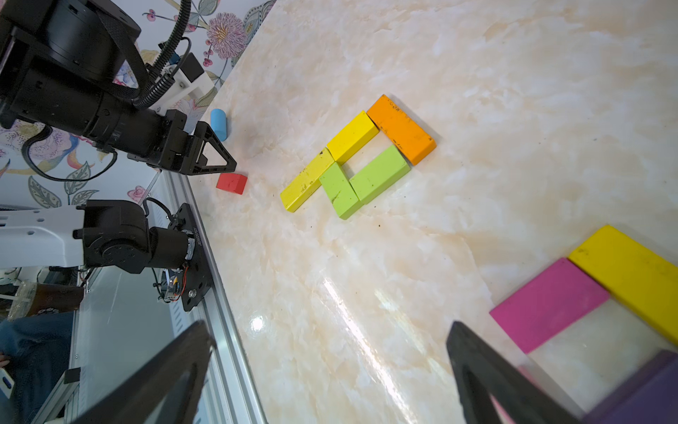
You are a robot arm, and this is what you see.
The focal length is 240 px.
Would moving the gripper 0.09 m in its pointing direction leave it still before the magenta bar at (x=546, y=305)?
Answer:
no
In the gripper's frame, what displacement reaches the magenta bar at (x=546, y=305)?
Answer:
The gripper should go 14.2 cm right, 3.9 cm down and 5.2 cm forward.
